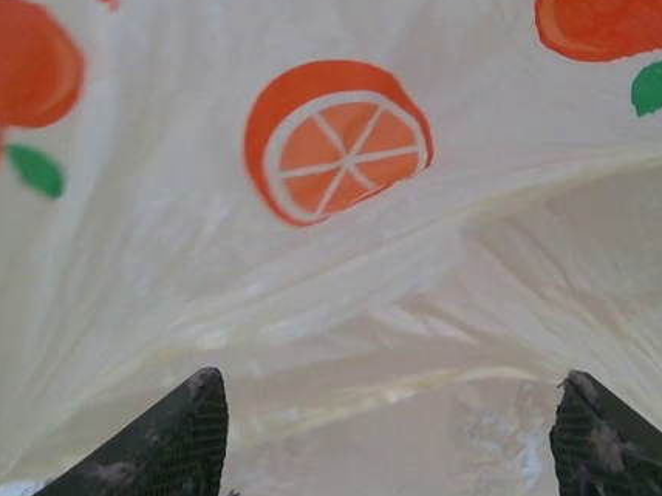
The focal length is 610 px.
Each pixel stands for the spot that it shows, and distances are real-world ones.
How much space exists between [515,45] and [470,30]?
0.63 inches

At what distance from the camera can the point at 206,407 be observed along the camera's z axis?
0.087 metres

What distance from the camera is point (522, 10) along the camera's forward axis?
0.623 feet

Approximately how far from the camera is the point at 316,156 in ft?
0.575

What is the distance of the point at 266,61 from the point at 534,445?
20.9 cm

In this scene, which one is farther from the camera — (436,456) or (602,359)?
(436,456)

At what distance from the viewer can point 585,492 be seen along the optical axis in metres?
0.080

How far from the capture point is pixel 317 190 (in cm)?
17.7

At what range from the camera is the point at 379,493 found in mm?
319

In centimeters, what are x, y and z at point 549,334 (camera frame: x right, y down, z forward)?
(9.9, 3.9, 27.0)

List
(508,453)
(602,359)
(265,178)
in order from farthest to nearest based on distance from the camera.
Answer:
1. (508,453)
2. (602,359)
3. (265,178)

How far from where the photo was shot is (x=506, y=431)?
28.8 centimetres

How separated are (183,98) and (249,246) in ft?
0.155

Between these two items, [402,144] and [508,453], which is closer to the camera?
[402,144]

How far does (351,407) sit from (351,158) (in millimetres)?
193

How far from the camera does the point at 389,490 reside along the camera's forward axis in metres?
0.317

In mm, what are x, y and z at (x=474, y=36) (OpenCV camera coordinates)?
(46, -68, 188)

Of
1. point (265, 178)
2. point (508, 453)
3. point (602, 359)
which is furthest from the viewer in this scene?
point (508, 453)

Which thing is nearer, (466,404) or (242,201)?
(242,201)

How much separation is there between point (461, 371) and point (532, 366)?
37 mm

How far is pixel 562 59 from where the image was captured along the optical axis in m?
0.188

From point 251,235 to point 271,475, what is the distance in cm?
22.7

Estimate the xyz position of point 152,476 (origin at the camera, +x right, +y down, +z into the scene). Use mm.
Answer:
(-20, 26, 73)
